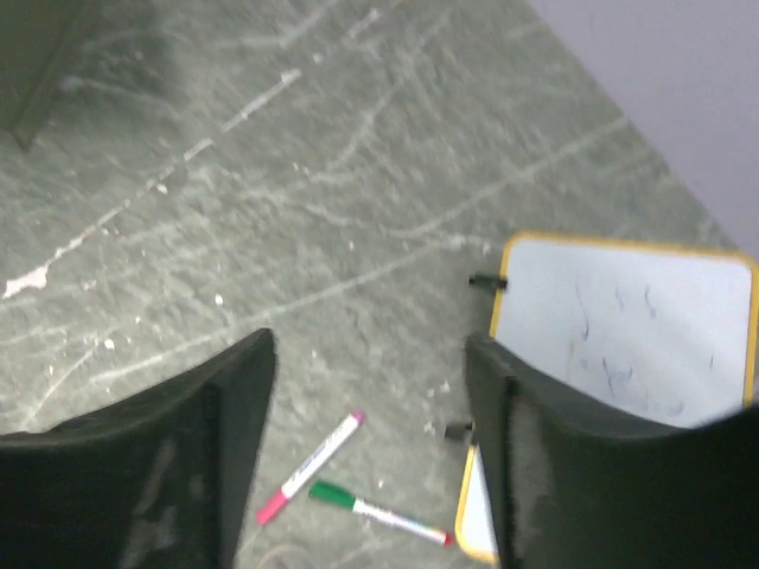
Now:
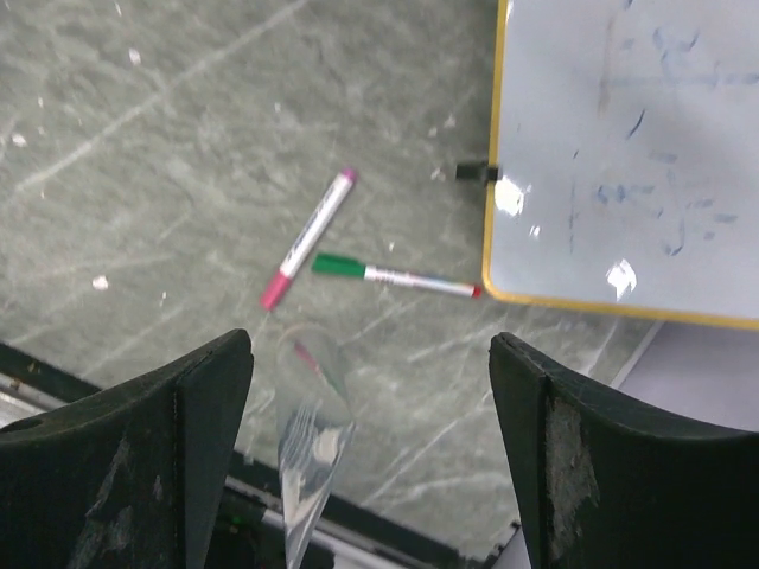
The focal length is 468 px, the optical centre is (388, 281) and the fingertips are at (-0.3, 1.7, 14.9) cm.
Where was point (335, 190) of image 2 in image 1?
[343, 427]
